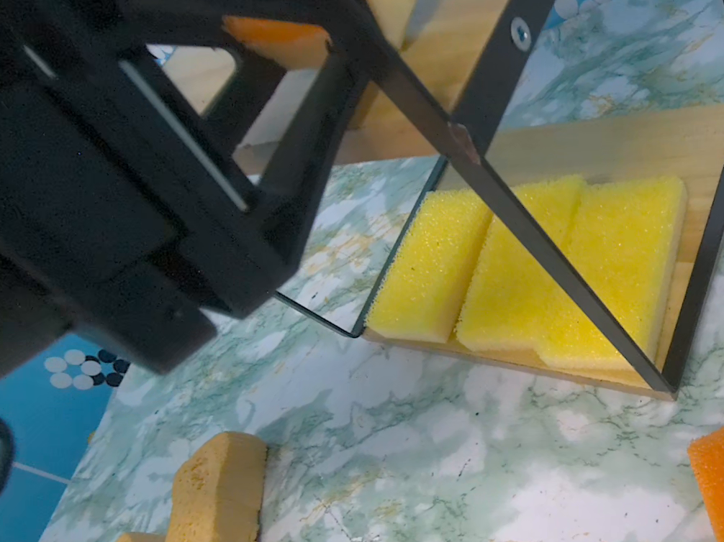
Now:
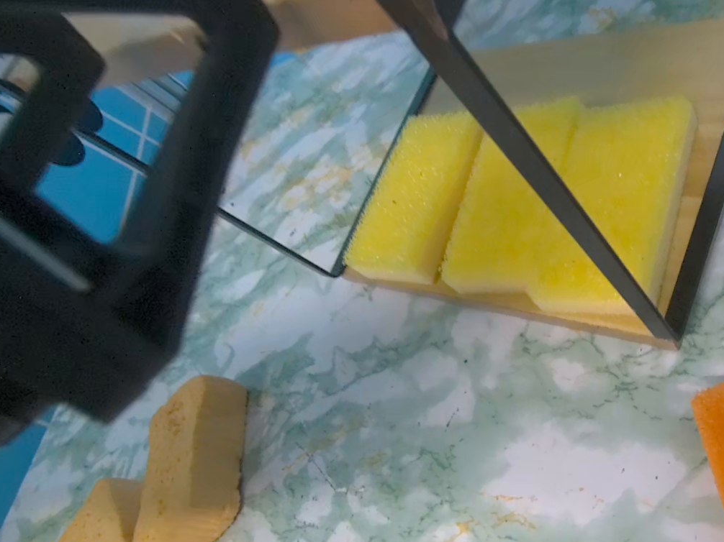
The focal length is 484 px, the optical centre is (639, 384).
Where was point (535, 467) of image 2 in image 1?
[542, 513]
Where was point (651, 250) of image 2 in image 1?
[648, 311]
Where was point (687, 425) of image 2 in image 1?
[684, 470]
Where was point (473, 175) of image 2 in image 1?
[486, 245]
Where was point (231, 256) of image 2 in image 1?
[255, 318]
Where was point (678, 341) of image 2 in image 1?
[674, 393]
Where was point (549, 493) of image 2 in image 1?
[556, 538]
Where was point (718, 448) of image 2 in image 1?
[713, 492]
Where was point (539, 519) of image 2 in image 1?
out of view
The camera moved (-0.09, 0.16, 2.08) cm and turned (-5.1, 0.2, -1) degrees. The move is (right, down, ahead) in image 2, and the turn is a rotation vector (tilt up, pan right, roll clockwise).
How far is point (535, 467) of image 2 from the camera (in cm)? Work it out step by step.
Match in image 1: (542, 513)
Lens distortion: small
With the camera's turn undone = (542, 513) rotated by (5.1, -0.2, 1) degrees = (540, 466)
Shift in x = 540 - 535 = 5 px, too small to triangulate
Depth: about 25.5 cm
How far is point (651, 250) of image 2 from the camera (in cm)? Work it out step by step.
Match in image 1: (648, 311)
Lens distortion: small, but non-square pixels can throw off triangulation
Depth: about 23.7 cm
